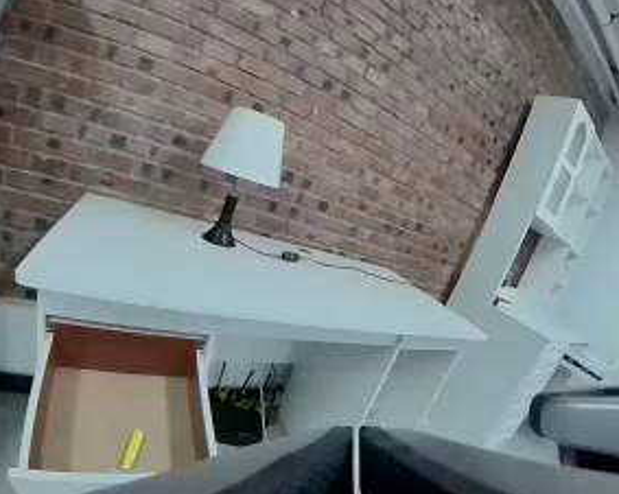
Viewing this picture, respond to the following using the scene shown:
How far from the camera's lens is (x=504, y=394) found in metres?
1.330

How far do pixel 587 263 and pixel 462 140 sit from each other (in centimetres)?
150.5

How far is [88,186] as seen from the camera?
0.925m

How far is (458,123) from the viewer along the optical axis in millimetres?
1434

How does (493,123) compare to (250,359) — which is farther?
(493,123)

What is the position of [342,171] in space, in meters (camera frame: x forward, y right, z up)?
(1.276, 0.126, 0.299)

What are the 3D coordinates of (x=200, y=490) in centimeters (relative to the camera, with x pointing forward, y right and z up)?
(6.1, -2.5, -5.3)

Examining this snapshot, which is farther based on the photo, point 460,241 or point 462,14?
point 460,241

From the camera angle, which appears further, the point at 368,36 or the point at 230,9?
the point at 368,36

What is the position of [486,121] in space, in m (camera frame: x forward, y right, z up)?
(1.501, 0.899, 0.665)

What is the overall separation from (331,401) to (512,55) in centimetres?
190.5

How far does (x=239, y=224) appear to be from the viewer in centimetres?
117.7

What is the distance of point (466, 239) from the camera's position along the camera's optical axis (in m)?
1.739

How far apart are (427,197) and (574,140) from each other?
934 mm

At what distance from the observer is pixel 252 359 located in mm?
1261

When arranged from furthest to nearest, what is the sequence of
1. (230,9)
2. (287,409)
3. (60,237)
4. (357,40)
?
(287,409), (357,40), (230,9), (60,237)

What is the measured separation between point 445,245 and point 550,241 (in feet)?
3.057

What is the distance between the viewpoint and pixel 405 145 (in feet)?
4.445

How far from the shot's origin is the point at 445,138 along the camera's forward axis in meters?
1.428

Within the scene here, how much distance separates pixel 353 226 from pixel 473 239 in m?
0.854

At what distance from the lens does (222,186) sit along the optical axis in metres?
1.106

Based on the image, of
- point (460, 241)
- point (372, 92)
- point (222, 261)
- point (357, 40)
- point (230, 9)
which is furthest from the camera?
point (460, 241)

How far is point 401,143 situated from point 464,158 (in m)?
0.428
